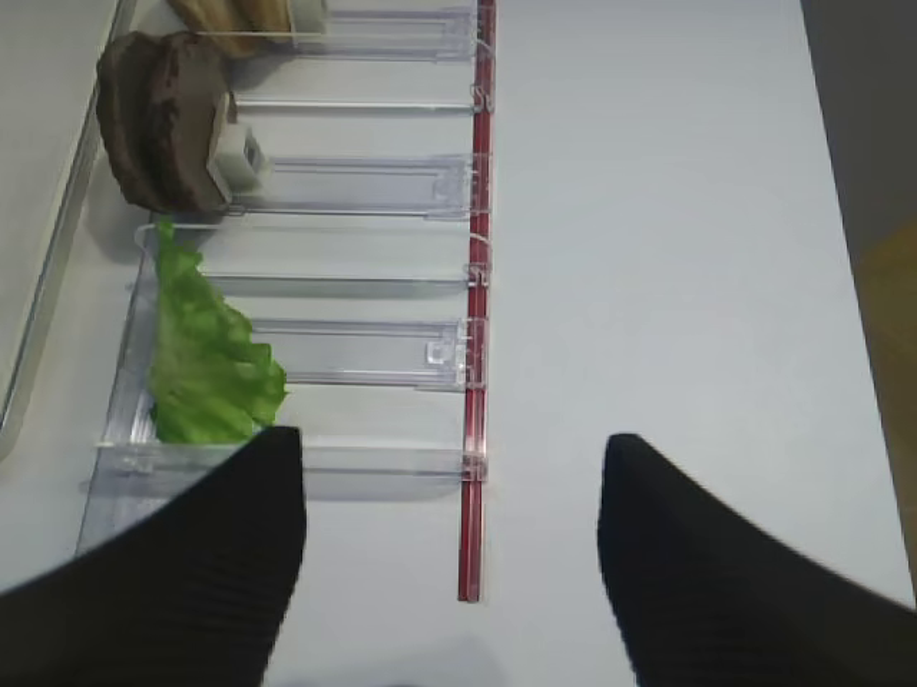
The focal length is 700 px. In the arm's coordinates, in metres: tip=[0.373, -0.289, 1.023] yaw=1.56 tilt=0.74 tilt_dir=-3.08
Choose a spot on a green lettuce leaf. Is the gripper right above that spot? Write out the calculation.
Green lettuce leaf: pixel (218, 385)
Spot straight below the gripper: (489, 538)
Error right in the picture ≈ -0.119 m
Error up in the picture ≈ 0.063 m
Picture right, in the arm's axes = (cos(yaw), sin(yaw)) = (cos(1.56), sin(1.56)) = (0.011, 1.000)
Picture up, in the arm's axes = (-sin(yaw), cos(yaw)) = (-1.000, 0.011)
Move = error right * picture right + error up * picture up = -0.119 * (0.011, 1.000) + 0.063 * (-1.000, 0.011) = (-0.064, -0.118) m
Target = tip + move = (0.373, -0.289) + (-0.064, -0.118) = (0.309, -0.407) m
Length of the move = sqrt((-0.064)^2 + (-0.118)^2) = 0.134 m
Lined up (within 0.02 m)? 0.134 >= 0.02, so no
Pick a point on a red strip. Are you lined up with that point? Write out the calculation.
Red strip: pixel (476, 397)
Spot straight below the gripper: (489, 538)
Error right in the picture ≈ -0.006 m
Error up in the picture ≈ 0.070 m
Picture right, in the arm's axes = (cos(yaw), sin(yaw)) = (cos(1.56), sin(1.56)) = (0.011, 1.000)
Picture up, in the arm's axes = (-sin(yaw), cos(yaw)) = (-1.000, 0.011)
Move = error right * picture right + error up * picture up = -0.006 * (0.011, 1.000) + 0.070 * (-1.000, 0.011) = (-0.070, -0.005) m
Target = tip + move = (0.373, -0.289) + (-0.070, -0.005) = (0.303, -0.294) m
Length of the move = sqrt((-0.070)^2 + (-0.005)^2) = 0.070 m
Lined up (within 0.02 m)? 0.070 >= 0.02, so no
